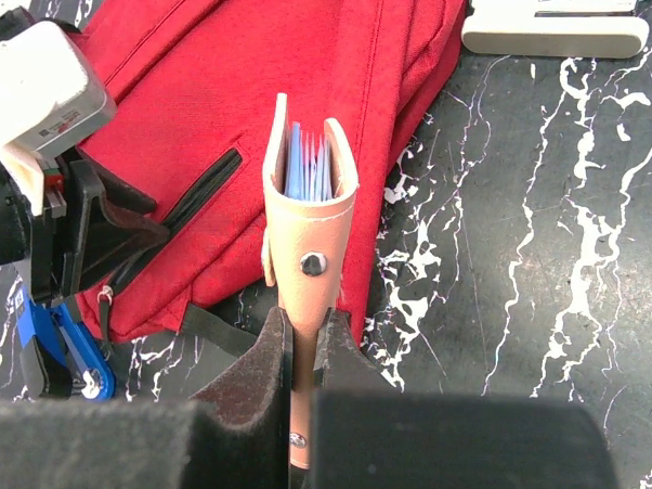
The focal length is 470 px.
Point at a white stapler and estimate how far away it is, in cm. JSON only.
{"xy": [524, 27], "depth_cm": 28.3}
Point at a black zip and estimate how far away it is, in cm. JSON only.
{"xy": [221, 170], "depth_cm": 31.2}
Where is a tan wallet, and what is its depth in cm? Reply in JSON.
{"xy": [307, 232], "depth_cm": 10.9}
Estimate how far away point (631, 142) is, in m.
0.270
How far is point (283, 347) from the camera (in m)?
0.108
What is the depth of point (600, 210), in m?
0.273
